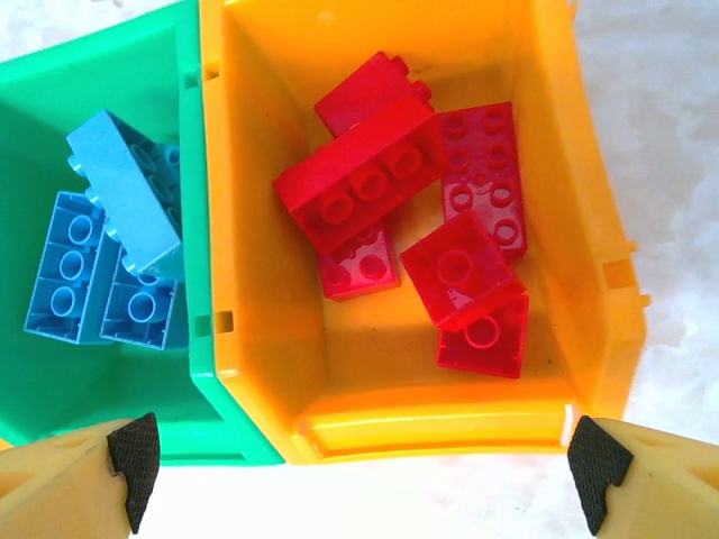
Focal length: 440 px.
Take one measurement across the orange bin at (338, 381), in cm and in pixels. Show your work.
Real size ≈ 12.0 cm
Edges: (212, 233), (618, 215)
Size in pixels = √((618 − 212)² + (233 − 215)²) = 406 px
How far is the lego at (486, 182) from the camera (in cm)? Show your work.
Real size ≈ 3.1 cm
Edges: (442, 187), (519, 179)
Size in pixels = √((519 − 442)² + (187 − 179)²) = 77 px
Distance from the camera = focal length × real size / size in pixels = 440 × 3.1 / 77 = 17.7 cm
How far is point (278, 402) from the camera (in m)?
0.156
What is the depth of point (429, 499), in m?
0.193
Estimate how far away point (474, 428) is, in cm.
15.3
